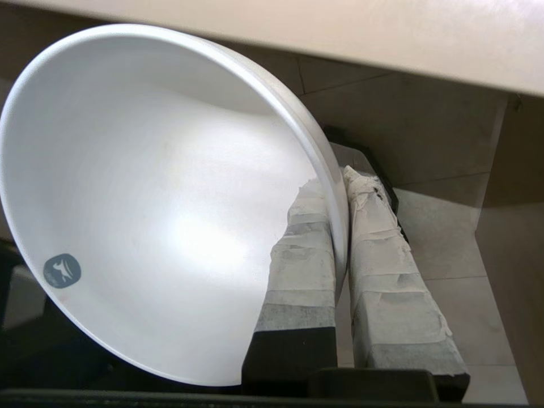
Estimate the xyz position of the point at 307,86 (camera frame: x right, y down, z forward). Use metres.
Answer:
(0.112, -0.364, 1.126)

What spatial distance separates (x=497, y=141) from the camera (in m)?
0.970

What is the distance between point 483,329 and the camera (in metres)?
1.098

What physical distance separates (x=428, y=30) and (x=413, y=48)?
1.1 cm

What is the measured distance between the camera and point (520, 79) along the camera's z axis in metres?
0.176

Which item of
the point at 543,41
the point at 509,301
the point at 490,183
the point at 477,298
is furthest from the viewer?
the point at 477,298

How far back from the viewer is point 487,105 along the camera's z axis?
3.126 ft

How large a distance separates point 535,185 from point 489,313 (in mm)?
666

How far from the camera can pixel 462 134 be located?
0.996 m

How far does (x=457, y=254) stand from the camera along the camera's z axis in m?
1.086

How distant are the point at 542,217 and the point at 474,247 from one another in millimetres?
579

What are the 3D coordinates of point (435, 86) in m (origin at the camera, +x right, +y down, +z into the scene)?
(0.462, -0.332, 0.989)

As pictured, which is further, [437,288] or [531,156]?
[437,288]

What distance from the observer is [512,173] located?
2.416 feet

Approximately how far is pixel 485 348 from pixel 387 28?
124.1 centimetres

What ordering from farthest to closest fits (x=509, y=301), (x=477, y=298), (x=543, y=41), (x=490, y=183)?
1. (x=477, y=298)
2. (x=490, y=183)
3. (x=509, y=301)
4. (x=543, y=41)

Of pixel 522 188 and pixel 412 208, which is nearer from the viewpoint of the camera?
pixel 522 188

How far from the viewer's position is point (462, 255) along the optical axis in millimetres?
1079

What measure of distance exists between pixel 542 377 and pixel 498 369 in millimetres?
841

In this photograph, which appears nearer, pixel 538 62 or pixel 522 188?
pixel 538 62

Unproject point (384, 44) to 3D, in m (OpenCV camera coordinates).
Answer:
(0.062, -0.088, 0.195)

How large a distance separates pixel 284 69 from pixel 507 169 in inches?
27.39

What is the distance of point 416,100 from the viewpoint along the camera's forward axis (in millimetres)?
1019
